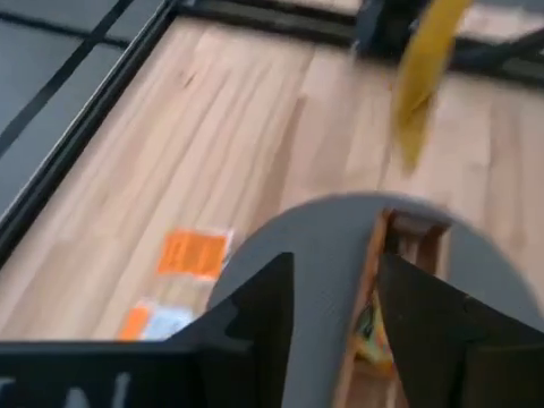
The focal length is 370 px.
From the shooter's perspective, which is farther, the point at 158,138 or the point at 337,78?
the point at 337,78

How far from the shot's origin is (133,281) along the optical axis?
1.366ft

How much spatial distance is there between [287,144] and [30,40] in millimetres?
2039

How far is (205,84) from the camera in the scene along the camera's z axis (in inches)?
21.97

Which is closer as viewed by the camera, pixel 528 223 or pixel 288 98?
pixel 528 223

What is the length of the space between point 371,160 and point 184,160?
247mm

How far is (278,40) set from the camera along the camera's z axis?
602 mm

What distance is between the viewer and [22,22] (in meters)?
2.019

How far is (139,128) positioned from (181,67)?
127 millimetres

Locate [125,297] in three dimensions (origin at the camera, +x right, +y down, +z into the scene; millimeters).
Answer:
(-157, 101, 408)

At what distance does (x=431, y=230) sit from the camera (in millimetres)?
376

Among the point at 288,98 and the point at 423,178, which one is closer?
the point at 423,178

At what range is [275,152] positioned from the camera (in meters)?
0.493

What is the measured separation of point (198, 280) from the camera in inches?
16.21

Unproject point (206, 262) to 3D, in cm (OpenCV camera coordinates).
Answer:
(-7.2, 6.5, 42.0)

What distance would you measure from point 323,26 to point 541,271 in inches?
18.73

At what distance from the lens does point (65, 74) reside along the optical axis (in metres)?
1.819
